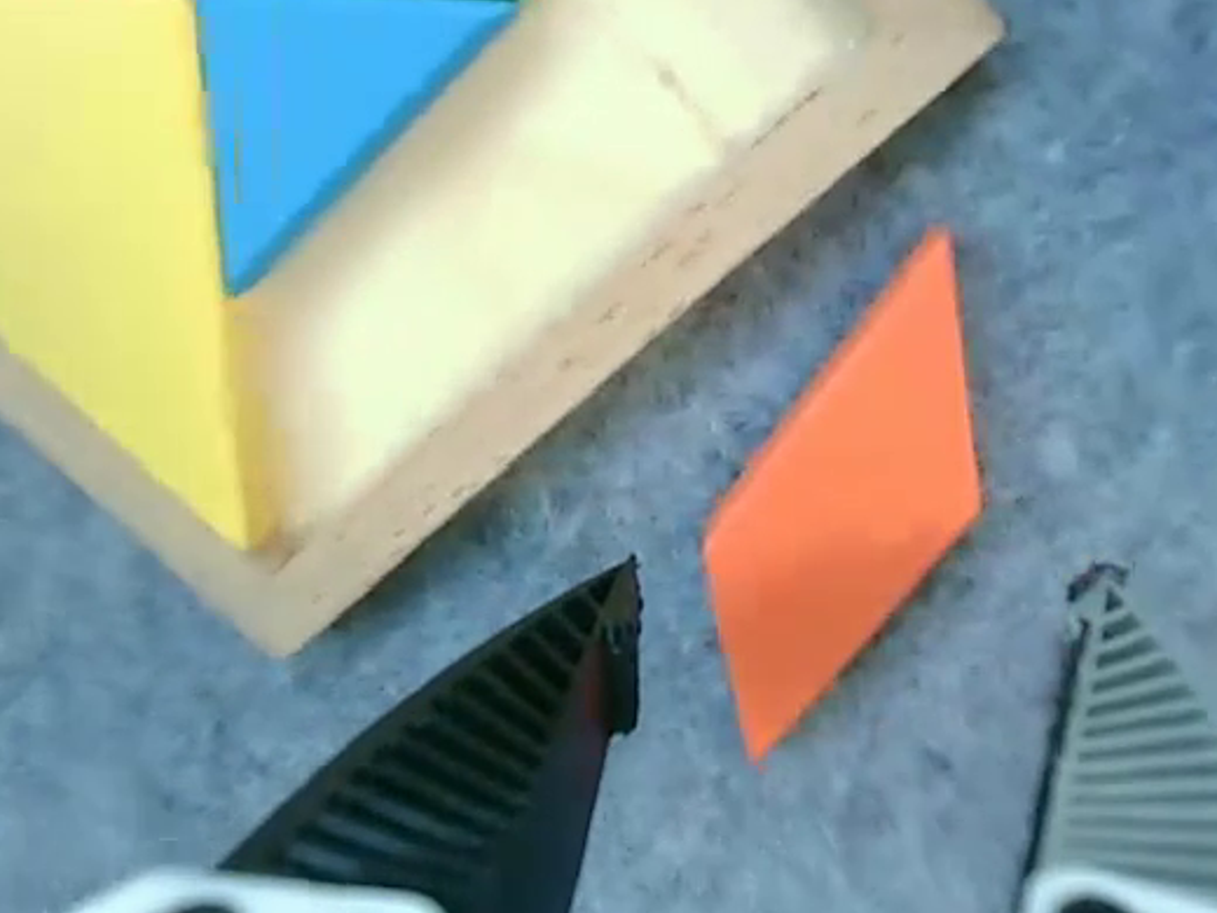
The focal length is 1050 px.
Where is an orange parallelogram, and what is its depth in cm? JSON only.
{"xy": [848, 495], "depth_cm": 13.4}
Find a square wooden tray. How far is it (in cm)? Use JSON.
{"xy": [707, 261], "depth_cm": 12.7}
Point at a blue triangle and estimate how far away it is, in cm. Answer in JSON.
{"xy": [307, 80], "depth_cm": 11.9}
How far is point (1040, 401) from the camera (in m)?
0.14
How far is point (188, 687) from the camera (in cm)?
16.6
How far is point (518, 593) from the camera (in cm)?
15.4
